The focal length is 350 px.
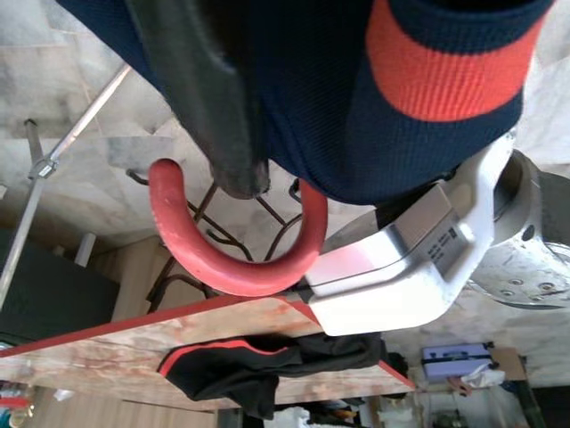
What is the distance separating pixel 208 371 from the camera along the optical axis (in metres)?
0.703

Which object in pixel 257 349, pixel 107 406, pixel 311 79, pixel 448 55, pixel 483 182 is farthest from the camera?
pixel 107 406

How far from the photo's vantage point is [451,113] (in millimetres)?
69

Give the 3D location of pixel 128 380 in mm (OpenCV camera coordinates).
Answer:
(-405, 414, 916)

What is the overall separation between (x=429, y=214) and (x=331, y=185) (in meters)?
0.051

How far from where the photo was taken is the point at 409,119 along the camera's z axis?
0.234ft

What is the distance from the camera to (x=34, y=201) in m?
0.790

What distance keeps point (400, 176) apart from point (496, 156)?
9.6cm

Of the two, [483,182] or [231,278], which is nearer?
[231,278]

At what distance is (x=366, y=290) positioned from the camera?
112 mm

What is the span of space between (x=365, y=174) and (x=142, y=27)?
55 millimetres

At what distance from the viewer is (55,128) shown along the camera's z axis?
3.457 ft

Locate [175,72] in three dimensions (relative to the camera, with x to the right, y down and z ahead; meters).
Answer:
(-0.020, -0.028, 0.066)

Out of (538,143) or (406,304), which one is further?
(538,143)

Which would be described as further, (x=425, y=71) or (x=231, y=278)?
(x=231, y=278)

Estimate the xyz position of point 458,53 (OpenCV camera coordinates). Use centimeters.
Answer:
(3.0, -2.9, 6.1)

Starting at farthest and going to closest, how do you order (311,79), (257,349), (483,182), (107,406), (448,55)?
(107,406)
(257,349)
(483,182)
(311,79)
(448,55)

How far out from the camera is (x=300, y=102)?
0.084 m

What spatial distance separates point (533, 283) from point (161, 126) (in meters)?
1.041

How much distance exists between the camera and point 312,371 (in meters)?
0.705

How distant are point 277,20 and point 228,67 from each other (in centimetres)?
2.6

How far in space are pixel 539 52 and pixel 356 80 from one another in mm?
1205

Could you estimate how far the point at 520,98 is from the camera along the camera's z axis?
7.4 centimetres
